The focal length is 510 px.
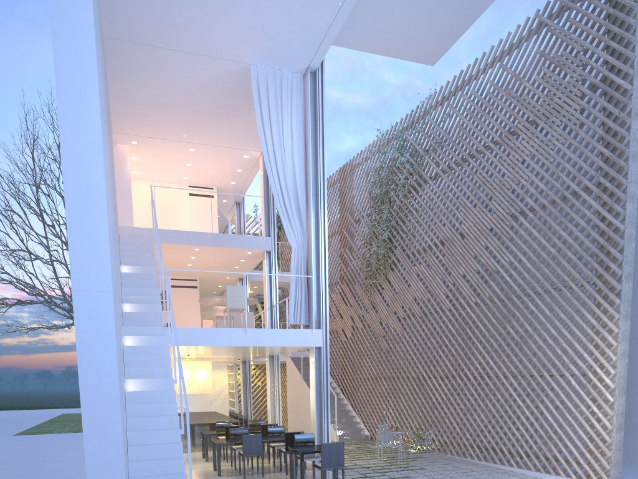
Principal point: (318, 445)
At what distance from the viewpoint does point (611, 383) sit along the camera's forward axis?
416cm

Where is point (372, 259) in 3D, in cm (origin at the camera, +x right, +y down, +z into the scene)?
(74, -258, 712)

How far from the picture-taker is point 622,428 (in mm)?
4314

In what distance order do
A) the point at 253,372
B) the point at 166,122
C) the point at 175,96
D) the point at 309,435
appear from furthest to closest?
the point at 253,372 > the point at 166,122 > the point at 175,96 > the point at 309,435

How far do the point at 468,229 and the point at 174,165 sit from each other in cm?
398

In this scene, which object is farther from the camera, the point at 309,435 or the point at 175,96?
the point at 175,96

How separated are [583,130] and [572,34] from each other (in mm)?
1408

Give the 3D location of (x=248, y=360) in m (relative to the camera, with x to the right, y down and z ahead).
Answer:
(-1.17, -1.41, 8.51)

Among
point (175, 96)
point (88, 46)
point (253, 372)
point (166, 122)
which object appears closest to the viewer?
point (88, 46)

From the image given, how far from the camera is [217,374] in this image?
33.7 ft

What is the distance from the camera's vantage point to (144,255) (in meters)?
5.66

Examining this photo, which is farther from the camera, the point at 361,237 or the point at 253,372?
the point at 253,372

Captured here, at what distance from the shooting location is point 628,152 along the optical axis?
3.97 metres

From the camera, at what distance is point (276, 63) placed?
181 inches

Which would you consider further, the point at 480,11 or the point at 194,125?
the point at 194,125

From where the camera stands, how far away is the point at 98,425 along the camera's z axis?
2691 mm

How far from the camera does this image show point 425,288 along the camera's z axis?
20.4 ft

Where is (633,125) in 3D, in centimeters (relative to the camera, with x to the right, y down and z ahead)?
(244, -248, 397)

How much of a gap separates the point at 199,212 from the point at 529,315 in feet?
16.6

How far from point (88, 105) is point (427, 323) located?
4440 mm

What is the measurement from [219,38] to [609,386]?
435 centimetres

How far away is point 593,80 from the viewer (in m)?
4.11

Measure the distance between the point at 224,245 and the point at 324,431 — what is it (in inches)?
116
